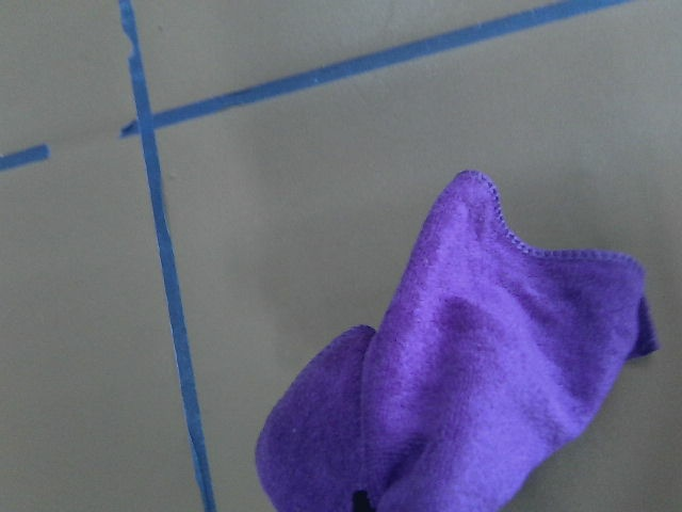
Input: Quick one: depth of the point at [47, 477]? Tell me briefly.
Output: Maybe 32.1 cm.
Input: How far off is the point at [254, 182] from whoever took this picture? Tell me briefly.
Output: Estimated at 30.2 cm.
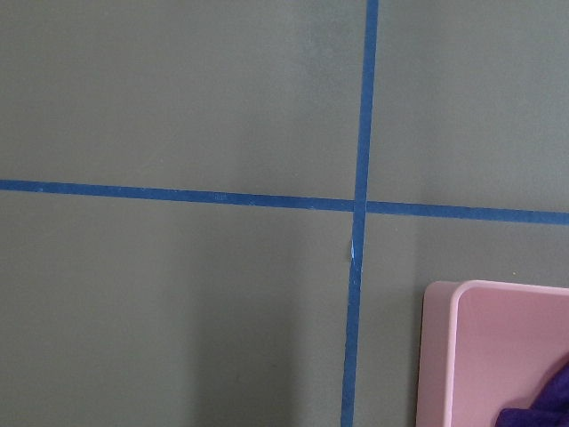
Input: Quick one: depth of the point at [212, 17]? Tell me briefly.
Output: Maybe 37.5 cm.
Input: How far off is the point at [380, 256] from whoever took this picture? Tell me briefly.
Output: Estimated at 34.6 cm.
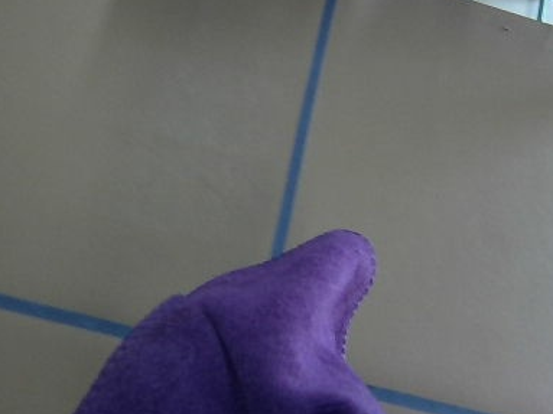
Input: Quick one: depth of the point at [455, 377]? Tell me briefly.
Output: Maybe 52.4 cm.
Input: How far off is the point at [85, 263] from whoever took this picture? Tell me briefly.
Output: Estimated at 48.5 cm.
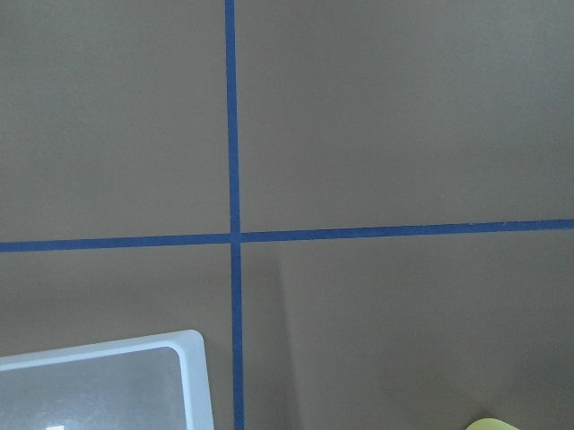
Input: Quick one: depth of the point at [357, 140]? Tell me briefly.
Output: Maybe 42.1 cm.
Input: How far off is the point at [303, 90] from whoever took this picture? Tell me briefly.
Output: Estimated at 42.6 cm.
